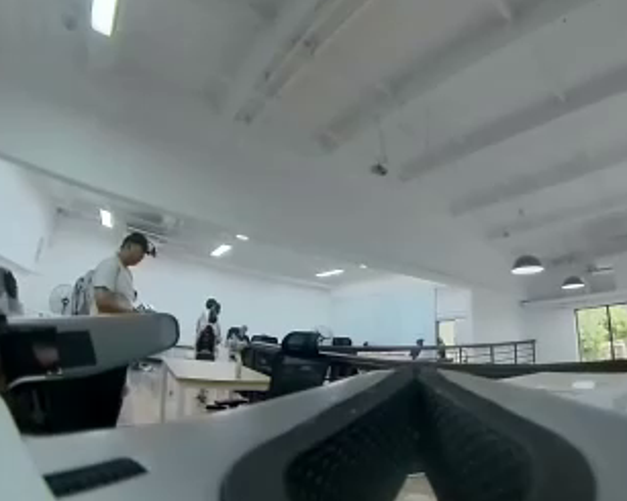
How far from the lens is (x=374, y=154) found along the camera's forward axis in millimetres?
4179

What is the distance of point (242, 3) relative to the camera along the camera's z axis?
86.51 inches

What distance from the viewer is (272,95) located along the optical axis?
3022mm

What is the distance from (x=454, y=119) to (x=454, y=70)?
987 millimetres

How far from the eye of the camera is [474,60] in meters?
2.138

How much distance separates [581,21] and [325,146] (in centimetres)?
330.0

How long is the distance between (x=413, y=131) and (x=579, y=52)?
216.2 centimetres

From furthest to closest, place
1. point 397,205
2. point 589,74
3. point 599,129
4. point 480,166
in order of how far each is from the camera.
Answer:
point 397,205 > point 480,166 > point 599,129 > point 589,74

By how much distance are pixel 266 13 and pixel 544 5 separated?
7.679ft

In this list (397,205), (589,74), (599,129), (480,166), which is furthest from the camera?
(397,205)

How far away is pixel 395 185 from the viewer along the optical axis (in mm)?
5011

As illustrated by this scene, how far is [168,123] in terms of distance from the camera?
146.21 inches

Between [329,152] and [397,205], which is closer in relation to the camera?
[329,152]

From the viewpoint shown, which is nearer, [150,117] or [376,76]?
[376,76]

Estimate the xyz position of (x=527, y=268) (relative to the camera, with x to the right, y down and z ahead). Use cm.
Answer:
(315.0, 34.6, 384.7)

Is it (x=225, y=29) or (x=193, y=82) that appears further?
(x=193, y=82)

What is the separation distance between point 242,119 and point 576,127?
4186 millimetres

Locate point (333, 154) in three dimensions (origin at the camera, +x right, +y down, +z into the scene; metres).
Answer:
(0.254, -1.373, 4.333)

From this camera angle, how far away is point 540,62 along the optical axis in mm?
2056

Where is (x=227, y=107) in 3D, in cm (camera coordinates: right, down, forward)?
(-101.8, -155.0, 333.3)

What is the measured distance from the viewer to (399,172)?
4.518 meters

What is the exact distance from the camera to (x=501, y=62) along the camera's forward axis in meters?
2.243

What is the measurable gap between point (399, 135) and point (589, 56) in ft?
8.007
